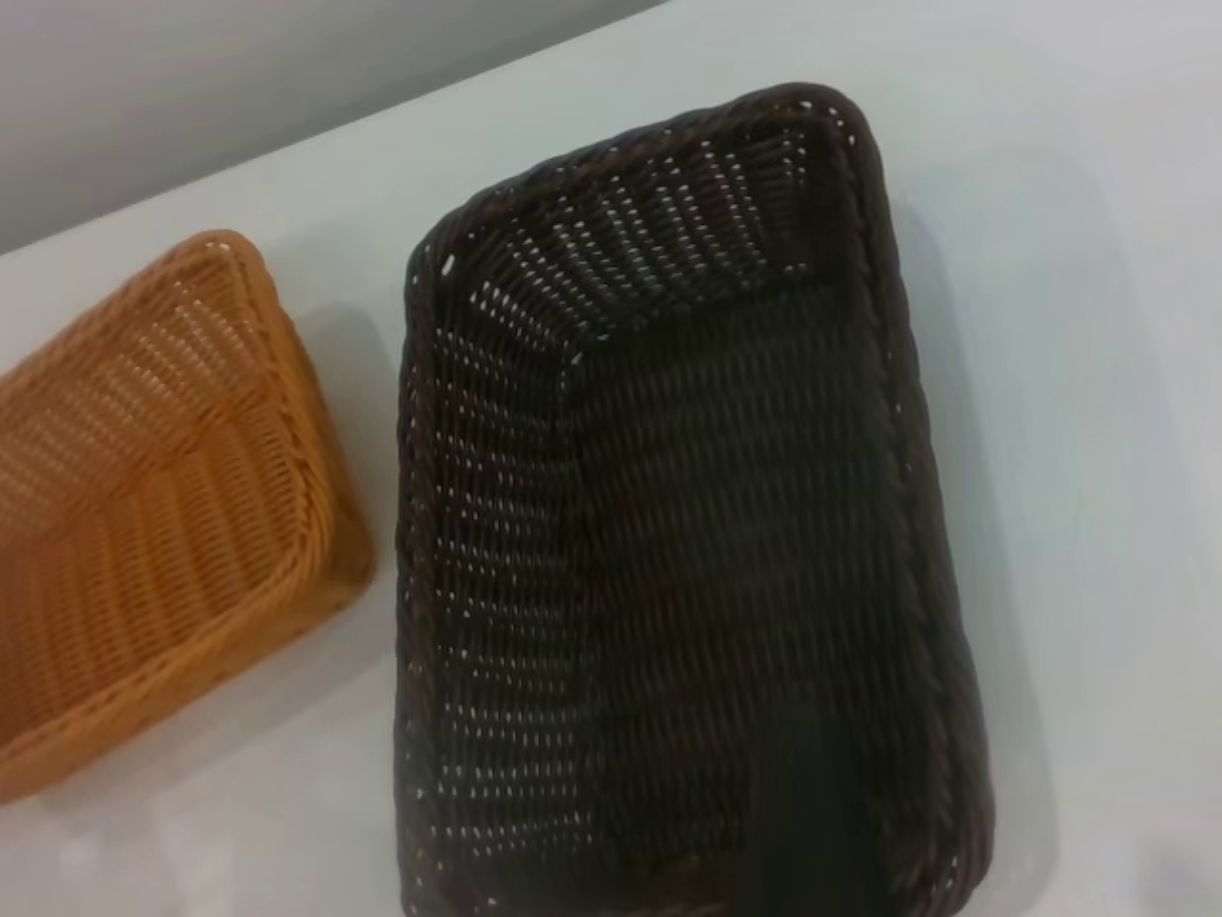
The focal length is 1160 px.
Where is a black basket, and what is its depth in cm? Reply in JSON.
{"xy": [669, 535], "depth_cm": 50.0}
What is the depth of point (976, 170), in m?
0.513
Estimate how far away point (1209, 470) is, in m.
0.432
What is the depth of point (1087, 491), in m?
0.447
